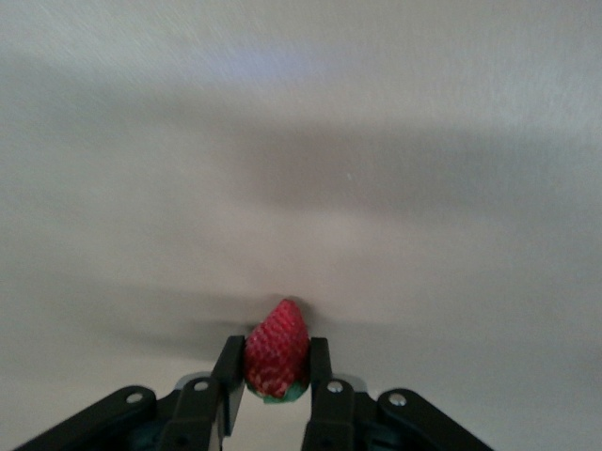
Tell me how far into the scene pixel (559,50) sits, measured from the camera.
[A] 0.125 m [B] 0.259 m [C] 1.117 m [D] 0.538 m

A

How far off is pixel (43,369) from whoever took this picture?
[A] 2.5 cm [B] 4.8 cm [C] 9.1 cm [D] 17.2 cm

D

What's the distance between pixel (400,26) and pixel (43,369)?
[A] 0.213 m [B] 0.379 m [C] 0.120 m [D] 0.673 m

A

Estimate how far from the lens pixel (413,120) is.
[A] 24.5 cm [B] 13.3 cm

B

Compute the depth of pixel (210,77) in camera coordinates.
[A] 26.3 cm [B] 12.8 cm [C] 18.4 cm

B

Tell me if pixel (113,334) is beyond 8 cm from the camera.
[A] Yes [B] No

A

